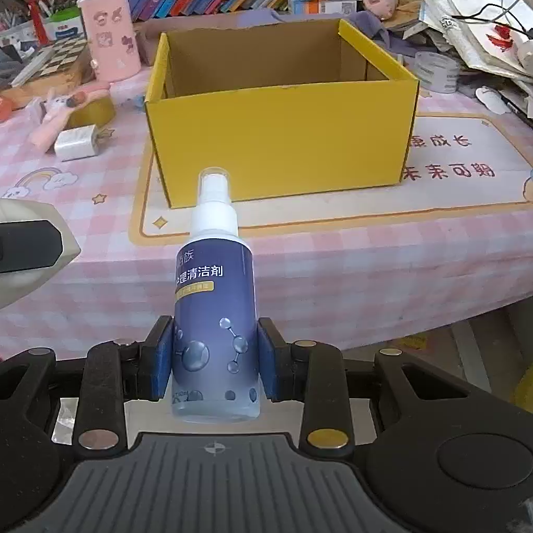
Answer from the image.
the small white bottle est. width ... 26 mm.
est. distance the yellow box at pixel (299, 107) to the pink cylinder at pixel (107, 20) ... 417 mm.
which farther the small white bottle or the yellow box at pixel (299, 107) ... The yellow box.
